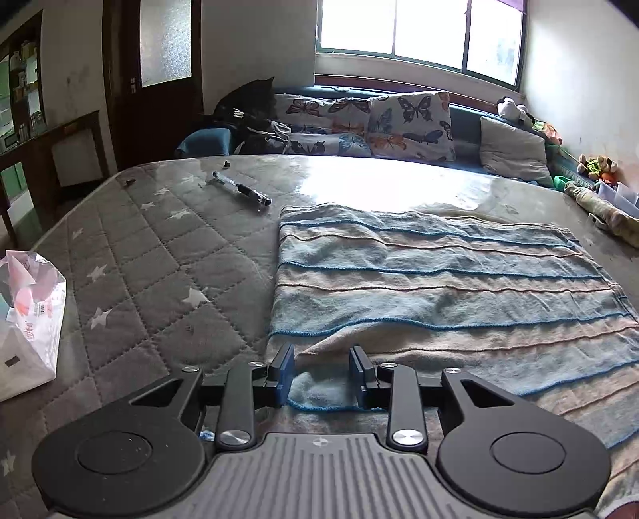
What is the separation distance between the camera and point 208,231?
28.4 centimetres

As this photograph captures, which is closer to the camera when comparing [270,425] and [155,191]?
[270,425]

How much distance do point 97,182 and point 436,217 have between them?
269.3 centimetres

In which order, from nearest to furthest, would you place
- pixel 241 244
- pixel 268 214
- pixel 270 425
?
pixel 270 425 → pixel 241 244 → pixel 268 214

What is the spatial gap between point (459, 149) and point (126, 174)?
1.895 m

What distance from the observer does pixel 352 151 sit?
4.960 feet

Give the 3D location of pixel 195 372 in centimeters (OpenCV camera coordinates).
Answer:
(-4.3, 3.1, 9.1)

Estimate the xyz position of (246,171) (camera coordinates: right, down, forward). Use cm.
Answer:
(-11.7, -16.8, 42.3)

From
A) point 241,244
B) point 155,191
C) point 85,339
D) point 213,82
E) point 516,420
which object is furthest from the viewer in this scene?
point 213,82

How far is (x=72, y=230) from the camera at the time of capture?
0.290 m

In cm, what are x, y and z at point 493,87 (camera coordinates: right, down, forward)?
(159.5, -179.7, 197.9)

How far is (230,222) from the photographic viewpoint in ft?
0.982

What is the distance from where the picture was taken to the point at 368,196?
36.4cm

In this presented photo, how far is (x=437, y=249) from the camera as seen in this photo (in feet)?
0.899

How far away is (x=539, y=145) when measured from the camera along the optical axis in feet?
5.061

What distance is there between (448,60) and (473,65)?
0.871 feet

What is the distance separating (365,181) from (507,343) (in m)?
0.299

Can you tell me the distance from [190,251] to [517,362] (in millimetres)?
288

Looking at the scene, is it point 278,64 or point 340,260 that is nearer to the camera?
point 340,260

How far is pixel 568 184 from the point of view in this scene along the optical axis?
0.518 meters

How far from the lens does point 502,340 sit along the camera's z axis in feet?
0.615

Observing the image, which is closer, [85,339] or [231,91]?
[85,339]

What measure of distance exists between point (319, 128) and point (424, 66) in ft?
4.459
